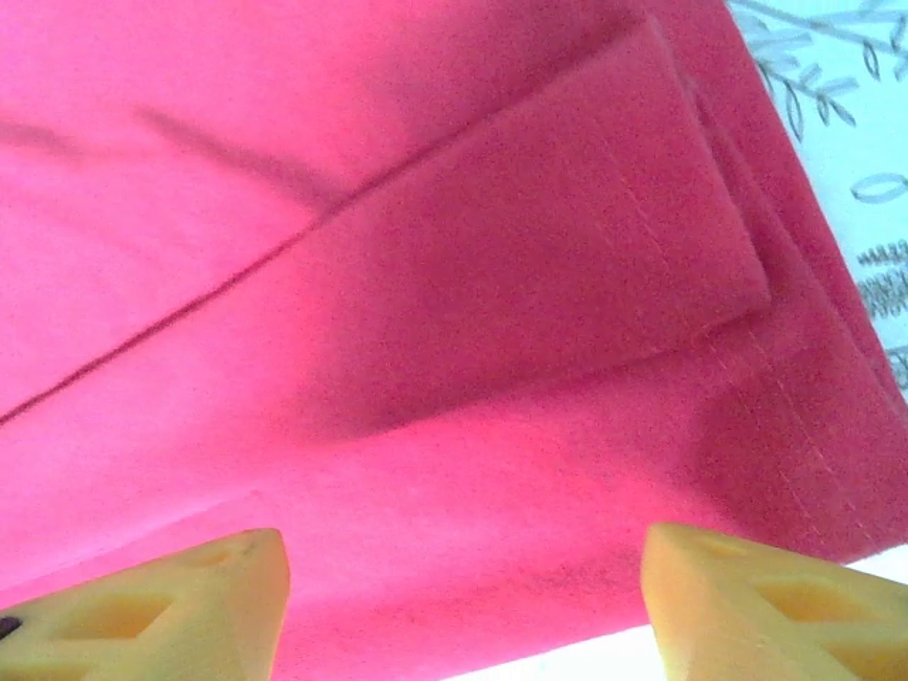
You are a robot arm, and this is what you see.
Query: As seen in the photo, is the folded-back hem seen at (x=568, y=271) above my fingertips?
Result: Yes
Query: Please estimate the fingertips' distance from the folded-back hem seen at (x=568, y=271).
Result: About 5.5 centimetres
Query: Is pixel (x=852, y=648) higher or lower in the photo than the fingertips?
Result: Lower
